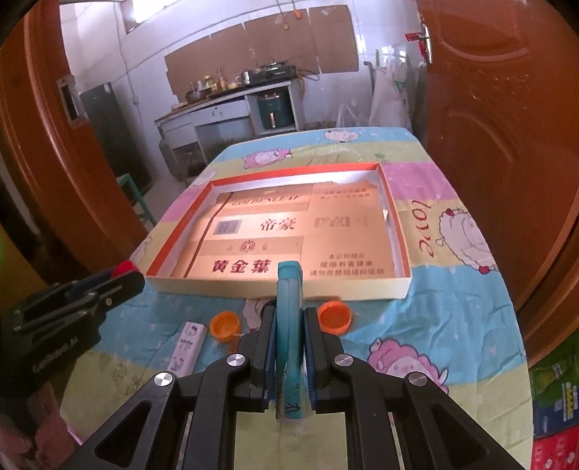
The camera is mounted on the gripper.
Depth reading at the flat teal plastic case at pixel x=290, y=335, in inches? 3.8 inches
Quick one: depth of the spot at pixel x=299, y=290, in inches? 4.7 inches
How far does the camera sit from the tan printed carton sheet at pixel x=296, y=234, in inches? 11.8 inches
Looking at this photo, would you say the spot at pixel x=313, y=231 is nearer to the camera than the spot at pixel x=170, y=83? yes
